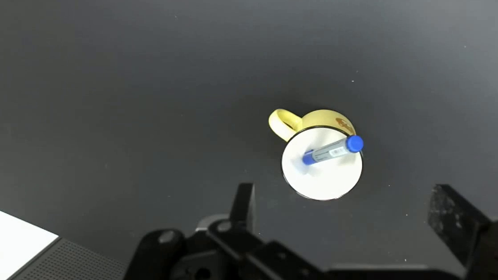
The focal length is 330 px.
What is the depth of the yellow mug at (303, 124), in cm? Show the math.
True size: about 10.2 cm
Edges: (269, 124), (352, 126)
Apparent size = sqrt((352 - 269)^2 + (126 - 124)^2) = 83 px
Depth = focal length * true size / apparent size = 330 * 10.2 / 83 = 40.6 cm
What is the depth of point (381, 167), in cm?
46.0
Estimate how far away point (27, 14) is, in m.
0.446
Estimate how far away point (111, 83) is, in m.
0.471
